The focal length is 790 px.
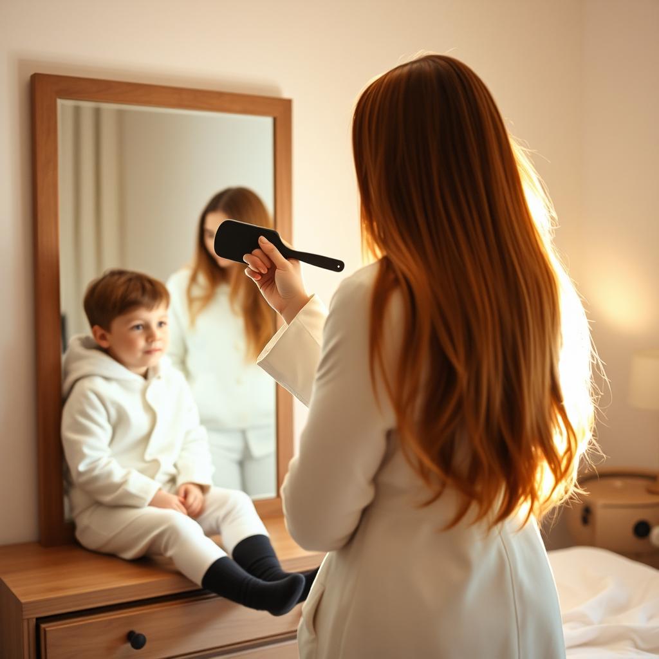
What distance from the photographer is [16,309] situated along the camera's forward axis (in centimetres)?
201

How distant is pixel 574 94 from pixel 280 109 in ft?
3.88

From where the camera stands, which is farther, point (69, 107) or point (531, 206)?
point (69, 107)

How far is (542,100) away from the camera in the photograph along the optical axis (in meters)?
2.76

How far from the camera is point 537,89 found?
274 cm

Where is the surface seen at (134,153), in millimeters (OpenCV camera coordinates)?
(-519, -469, 2102)

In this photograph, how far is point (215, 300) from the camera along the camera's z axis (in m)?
2.23

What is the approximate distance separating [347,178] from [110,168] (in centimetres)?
73

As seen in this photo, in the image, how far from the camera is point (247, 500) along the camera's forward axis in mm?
2070

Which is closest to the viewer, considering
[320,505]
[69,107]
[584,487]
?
[320,505]

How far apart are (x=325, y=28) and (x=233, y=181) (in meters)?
0.56

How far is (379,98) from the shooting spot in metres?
0.96

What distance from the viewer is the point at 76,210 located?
6.65ft

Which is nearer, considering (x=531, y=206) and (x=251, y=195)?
(x=531, y=206)

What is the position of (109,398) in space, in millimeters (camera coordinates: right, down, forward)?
(-559, 174, 2004)

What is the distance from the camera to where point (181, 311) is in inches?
86.1

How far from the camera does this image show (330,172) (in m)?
2.40

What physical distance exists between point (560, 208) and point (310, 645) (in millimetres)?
2177

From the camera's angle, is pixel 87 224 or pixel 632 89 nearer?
pixel 87 224

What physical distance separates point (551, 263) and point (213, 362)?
1408 mm

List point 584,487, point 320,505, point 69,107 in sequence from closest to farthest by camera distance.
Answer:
point 320,505
point 69,107
point 584,487

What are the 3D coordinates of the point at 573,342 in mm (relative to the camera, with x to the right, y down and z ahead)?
(328, 18, 1057)

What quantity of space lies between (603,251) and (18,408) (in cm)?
202
